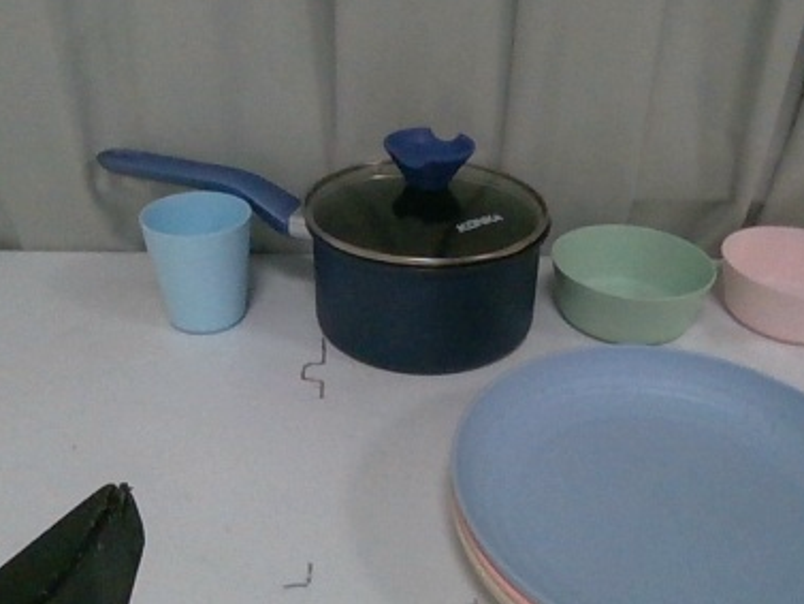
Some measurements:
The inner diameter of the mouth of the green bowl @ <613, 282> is 11.0cm.
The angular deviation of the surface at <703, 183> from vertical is 4 degrees.
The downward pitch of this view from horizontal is 29 degrees.
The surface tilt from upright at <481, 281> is 6 degrees.
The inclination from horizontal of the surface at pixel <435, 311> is 85 degrees.
